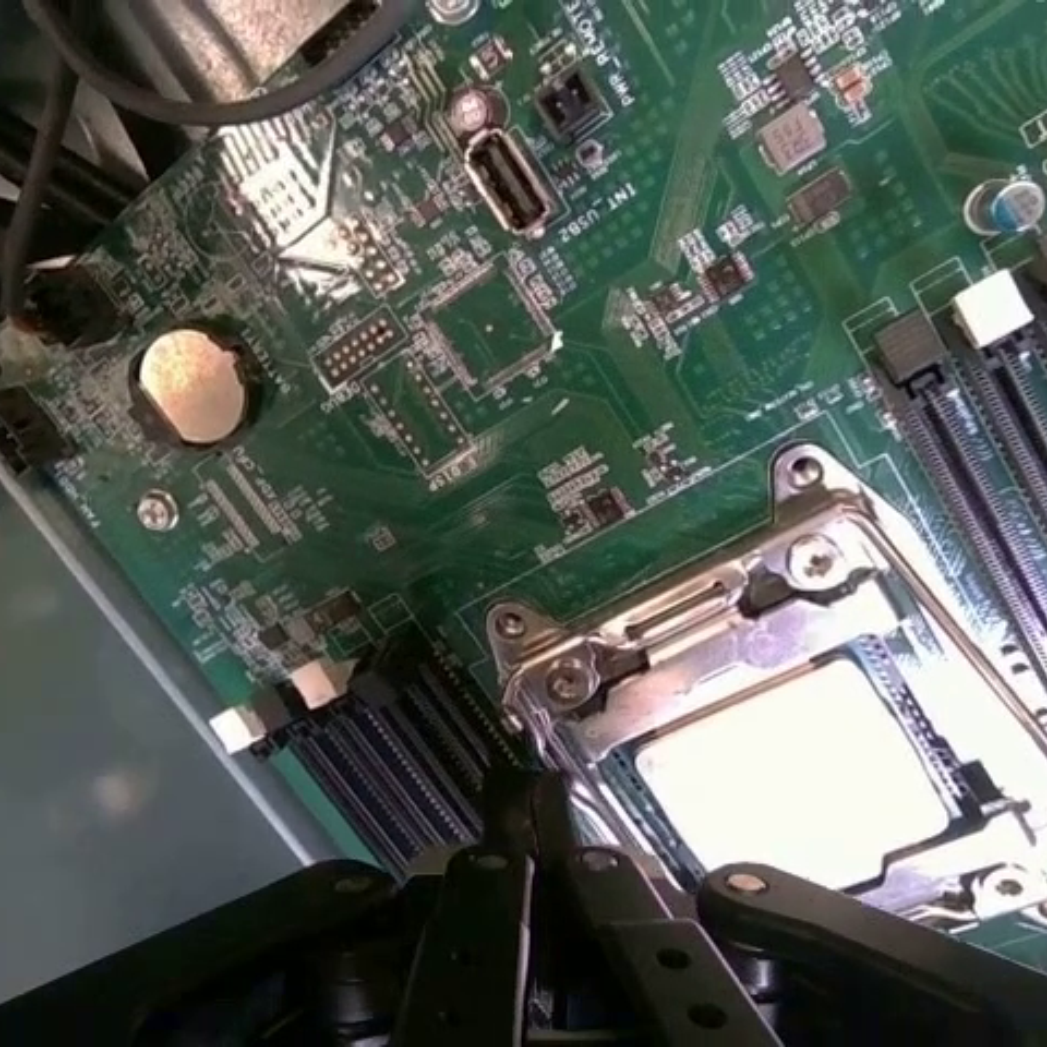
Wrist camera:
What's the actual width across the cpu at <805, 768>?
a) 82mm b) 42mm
b
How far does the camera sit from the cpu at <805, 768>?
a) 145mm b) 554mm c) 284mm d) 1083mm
a
